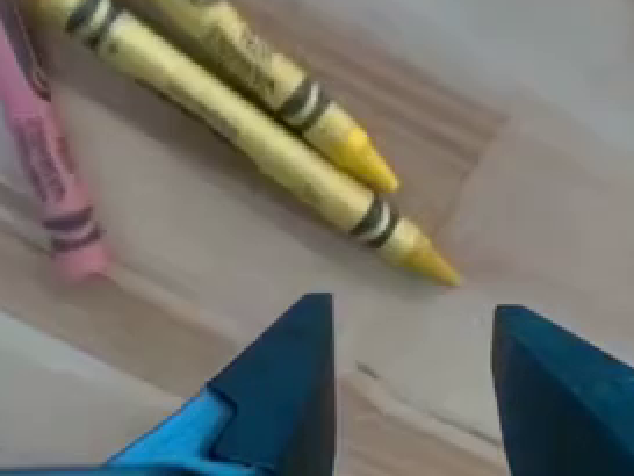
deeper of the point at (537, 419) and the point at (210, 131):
The point at (210, 131)
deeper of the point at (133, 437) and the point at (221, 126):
The point at (133, 437)
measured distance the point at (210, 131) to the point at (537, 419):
3 inches
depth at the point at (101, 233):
6 inches
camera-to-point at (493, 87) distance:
6 inches
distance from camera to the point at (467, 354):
6 inches
